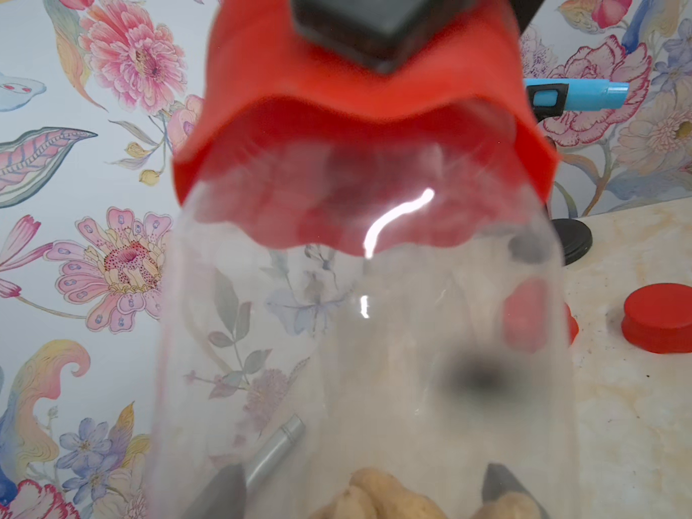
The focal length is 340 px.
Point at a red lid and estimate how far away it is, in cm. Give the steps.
Position in the image: (667, 323)
Edges: (669, 283), (669, 352)
Span in pixels = 352 - 283 = 69 px
Real span ~ 7.0 cm
Depth = focal length * real span / span in pixels = 340 * 7.0 / 69 = 34.5 cm
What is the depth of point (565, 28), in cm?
49.6
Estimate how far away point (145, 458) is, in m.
0.404
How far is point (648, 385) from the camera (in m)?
0.317
